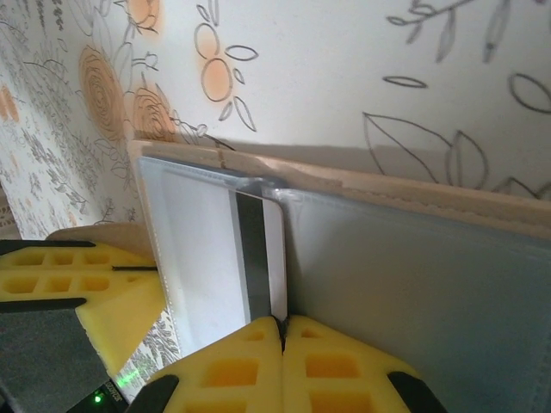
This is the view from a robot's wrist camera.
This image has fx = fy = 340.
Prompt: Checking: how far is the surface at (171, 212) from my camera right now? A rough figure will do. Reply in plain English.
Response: I'd say 11 cm.

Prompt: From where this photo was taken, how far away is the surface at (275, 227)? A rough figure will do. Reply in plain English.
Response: 8 cm.

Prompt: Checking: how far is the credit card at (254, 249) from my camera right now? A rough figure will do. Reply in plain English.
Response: Approximately 9 cm.

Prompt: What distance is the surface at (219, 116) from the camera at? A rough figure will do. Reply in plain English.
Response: Its depth is about 10 cm.

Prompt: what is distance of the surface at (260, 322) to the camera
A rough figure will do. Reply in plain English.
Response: It's 9 cm away.

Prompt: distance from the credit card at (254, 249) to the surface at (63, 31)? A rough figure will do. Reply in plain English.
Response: Roughly 14 cm.

